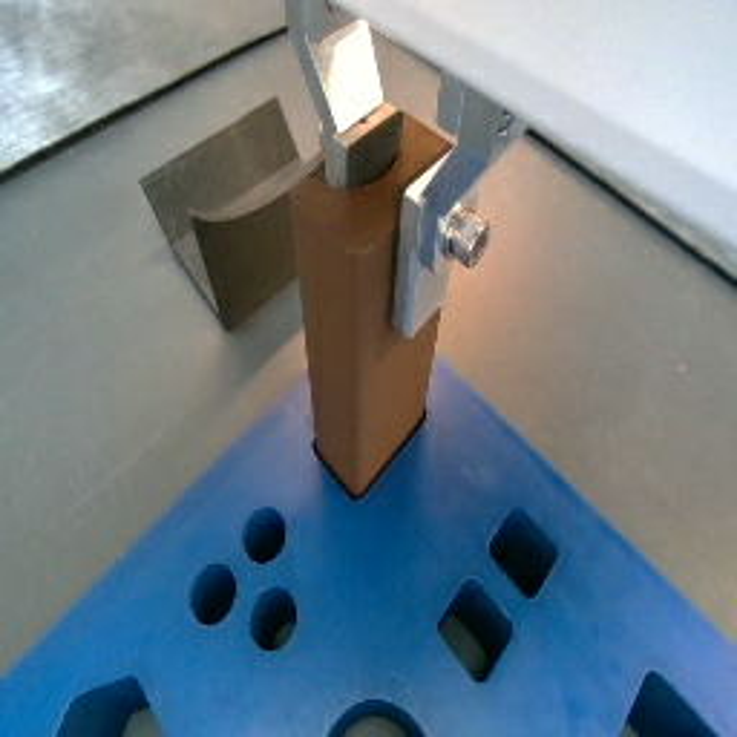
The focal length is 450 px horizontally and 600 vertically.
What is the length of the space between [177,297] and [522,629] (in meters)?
0.268

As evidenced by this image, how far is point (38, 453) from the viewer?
269 millimetres

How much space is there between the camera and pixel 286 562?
195 mm

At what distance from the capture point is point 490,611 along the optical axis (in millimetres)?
188

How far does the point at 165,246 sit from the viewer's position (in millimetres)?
344

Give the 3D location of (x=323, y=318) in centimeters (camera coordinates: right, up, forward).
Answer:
(-1.2, 1.4, 15.4)

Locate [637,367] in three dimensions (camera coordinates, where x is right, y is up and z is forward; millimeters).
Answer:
(180, 2, 289)

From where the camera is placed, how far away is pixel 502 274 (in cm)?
32.6

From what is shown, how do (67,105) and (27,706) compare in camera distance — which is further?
(67,105)

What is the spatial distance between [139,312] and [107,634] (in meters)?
0.185

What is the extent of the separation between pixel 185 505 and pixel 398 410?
0.100m

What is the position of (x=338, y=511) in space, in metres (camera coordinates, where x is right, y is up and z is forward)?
(-0.010, -0.048, 0.207)

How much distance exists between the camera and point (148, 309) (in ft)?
1.039

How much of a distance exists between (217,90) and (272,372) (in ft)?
0.864

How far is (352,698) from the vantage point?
0.167 metres

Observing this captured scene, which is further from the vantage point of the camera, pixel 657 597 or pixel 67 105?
pixel 67 105

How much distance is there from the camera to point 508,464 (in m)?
0.209

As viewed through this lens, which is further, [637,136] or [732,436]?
[732,436]

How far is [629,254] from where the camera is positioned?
1.092ft

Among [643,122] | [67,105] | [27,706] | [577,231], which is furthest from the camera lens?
[67,105]

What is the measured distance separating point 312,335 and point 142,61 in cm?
37.5

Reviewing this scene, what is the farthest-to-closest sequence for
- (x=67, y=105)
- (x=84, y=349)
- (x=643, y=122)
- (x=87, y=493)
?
(x=67, y=105) > (x=84, y=349) > (x=87, y=493) > (x=643, y=122)

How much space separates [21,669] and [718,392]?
1.244 feet
